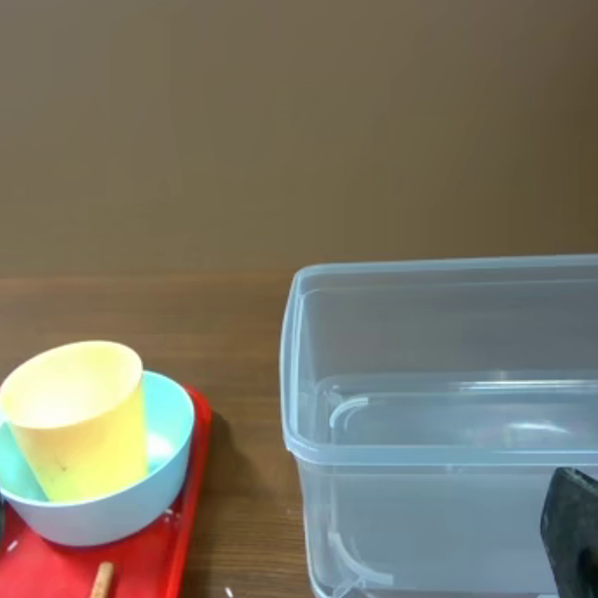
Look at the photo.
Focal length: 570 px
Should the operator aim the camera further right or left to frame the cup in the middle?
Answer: left
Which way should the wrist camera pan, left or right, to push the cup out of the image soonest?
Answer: right
